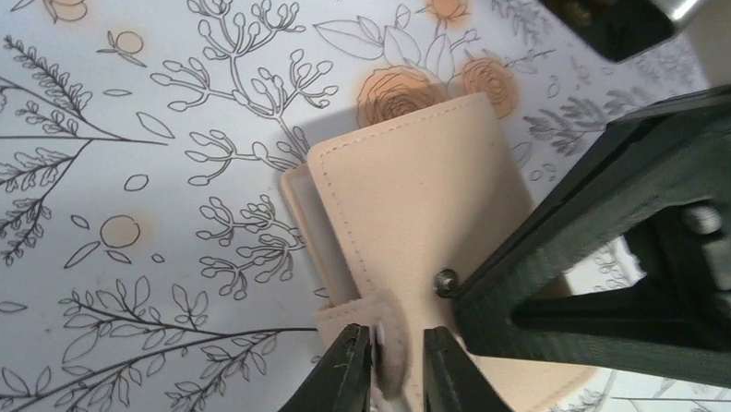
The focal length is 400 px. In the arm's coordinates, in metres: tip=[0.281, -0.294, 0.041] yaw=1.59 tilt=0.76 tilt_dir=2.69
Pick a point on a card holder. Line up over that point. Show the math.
Card holder: pixel (409, 199)
Spot straight below the gripper: (384, 344)
Error right in the picture ~ 0.010 m
Error up in the picture ~ 0.040 m
Picture right, in the arm's axes = (cos(yaw), sin(yaw)) = (cos(1.59), sin(1.59)) = (-0.019, 1.000)
Picture up, in the arm's axes = (-sin(yaw), cos(yaw)) = (-1.000, -0.019)
Move = error right * picture right + error up * picture up = 0.010 * (-0.019, 1.000) + 0.040 * (-1.000, -0.019) = (-0.040, 0.009) m
New position = tip + move = (0.281, -0.294) + (-0.040, 0.009) = (0.241, -0.285) m
Length of the move = sqrt((-0.040)**2 + 0.009**2) = 0.041 m
Lined up before the move (within 0.02 m)? 0.041 >= 0.02, so no
